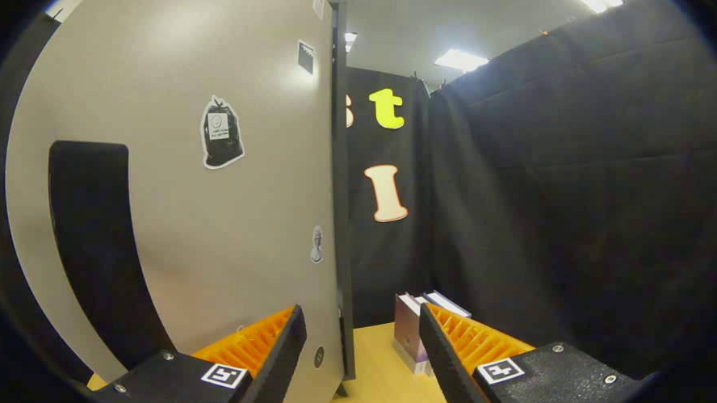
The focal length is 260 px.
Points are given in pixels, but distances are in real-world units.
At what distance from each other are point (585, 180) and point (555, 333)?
631 mm

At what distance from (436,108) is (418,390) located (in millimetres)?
1650

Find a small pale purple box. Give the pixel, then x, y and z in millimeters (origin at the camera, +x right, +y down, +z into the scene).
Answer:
(408, 336), at (128, 401, 594)

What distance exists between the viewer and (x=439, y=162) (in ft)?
4.737

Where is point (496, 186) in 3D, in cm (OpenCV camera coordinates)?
(60.9, -7.2, 106.1)

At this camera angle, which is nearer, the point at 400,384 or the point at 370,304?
the point at 400,384

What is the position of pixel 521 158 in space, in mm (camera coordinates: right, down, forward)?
(655, -196, 911)

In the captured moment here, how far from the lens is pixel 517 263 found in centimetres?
89.1

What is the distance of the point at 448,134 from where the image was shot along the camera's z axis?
1395mm

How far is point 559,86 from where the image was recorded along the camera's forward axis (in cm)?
66.8

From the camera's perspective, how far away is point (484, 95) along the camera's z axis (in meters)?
1.120

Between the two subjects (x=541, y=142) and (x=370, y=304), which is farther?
(x=370, y=304)

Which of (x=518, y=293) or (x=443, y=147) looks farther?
(x=443, y=147)

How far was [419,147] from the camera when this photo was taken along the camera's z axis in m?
1.519

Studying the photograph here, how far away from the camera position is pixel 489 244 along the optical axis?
1051mm

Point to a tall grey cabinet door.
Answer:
(180, 163)

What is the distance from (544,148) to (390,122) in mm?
936

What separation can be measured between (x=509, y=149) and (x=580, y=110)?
0.400 meters

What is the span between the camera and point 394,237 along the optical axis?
1318 millimetres
